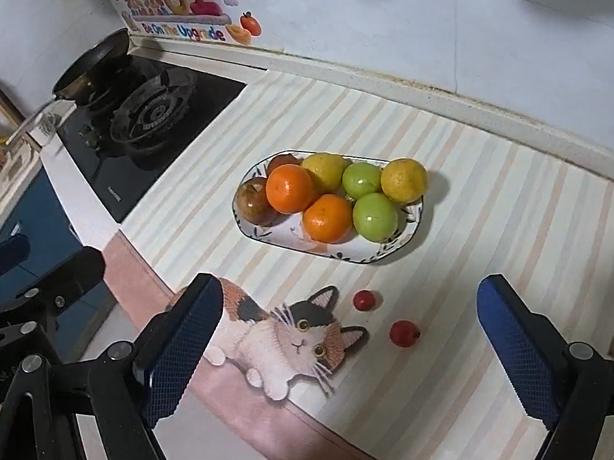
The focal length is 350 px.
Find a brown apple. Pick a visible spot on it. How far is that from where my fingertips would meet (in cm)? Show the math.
Where the fingertips would meet: pixel (351, 279), depth ~ 12.9 cm
Brown apple: pixel (252, 202), depth ~ 45.6 cm
Forward = object depth - fingertip depth = 45.6 - 12.9 = 32.7 cm
Right of the fingertips ~ -13.0 cm
Down from the fingertips ~ -1.1 cm
Distance = sqrt(forward**2 + right**2 + down**2) = sqrt(32.7**2 + (-13.0)**2 + (-1.1)**2) = 35.2 cm
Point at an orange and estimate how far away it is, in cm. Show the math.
Location: (327, 220)
Edges: (310, 237), (347, 200)
Apparent size = sqrt((347 - 310)**2 + (237 - 200)**2) = 52 px
Physical size ~ 6.5 cm
Depth = focal length * physical size / apparent size = 350 * 6.5 / 52 = 43.8 cm
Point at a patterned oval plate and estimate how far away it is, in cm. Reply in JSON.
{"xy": [286, 233], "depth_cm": 48.0}
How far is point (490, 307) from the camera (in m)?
0.10
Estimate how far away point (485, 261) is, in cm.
40.8
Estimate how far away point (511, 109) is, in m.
0.48
